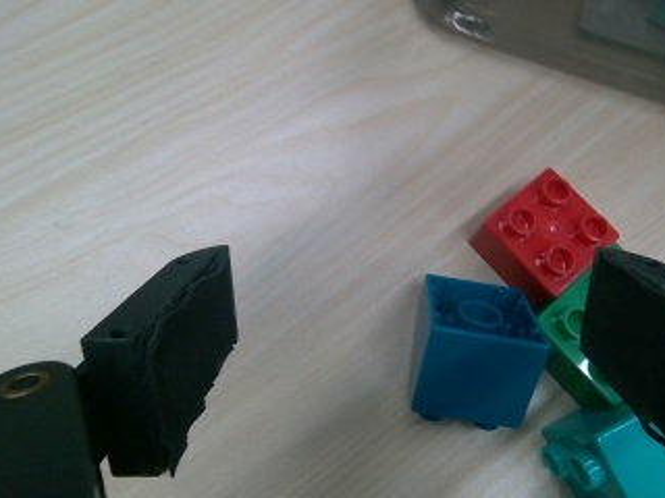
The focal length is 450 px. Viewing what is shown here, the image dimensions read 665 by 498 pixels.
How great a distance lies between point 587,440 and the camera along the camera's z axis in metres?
0.106

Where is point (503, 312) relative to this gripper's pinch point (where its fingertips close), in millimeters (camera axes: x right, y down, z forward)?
(32, 11, 18)

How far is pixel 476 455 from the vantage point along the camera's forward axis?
0.133 m

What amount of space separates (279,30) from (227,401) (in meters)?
0.144

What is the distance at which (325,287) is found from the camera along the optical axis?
0.151 meters

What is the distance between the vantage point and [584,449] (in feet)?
0.352

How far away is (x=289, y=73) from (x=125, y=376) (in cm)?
14.3

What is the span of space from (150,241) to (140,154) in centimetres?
3.5

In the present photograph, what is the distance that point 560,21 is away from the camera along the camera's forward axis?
0.183 m

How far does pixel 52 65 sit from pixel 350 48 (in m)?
0.116

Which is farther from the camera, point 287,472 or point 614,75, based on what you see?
point 614,75

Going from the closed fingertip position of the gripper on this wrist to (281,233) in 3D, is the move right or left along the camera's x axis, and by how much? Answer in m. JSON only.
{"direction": "left", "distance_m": 0.036}

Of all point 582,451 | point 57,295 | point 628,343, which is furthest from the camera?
point 57,295

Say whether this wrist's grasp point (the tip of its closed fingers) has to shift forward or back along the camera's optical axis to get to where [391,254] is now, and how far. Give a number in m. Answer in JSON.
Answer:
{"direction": "forward", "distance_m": 0.042}

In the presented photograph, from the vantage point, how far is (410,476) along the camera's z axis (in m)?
0.132

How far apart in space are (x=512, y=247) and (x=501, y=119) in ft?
0.206

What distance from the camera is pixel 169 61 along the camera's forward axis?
18.3 cm

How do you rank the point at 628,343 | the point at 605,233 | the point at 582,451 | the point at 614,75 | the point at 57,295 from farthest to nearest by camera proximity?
1. the point at 614,75
2. the point at 57,295
3. the point at 605,233
4. the point at 582,451
5. the point at 628,343

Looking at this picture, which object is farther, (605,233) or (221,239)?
(221,239)

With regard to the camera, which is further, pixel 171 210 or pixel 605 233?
pixel 171 210

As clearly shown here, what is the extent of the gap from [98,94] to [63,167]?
0.032 metres

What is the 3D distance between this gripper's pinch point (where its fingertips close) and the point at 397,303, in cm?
3.8

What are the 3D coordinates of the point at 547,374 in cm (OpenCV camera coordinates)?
(6.9, 4.0, 13.8)

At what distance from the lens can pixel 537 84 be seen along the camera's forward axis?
17.5 cm

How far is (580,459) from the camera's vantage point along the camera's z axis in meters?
0.107

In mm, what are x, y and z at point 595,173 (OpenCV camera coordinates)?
(99, -29, 161)

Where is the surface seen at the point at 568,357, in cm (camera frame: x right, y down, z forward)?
(6.7, 3.1, 12.2)
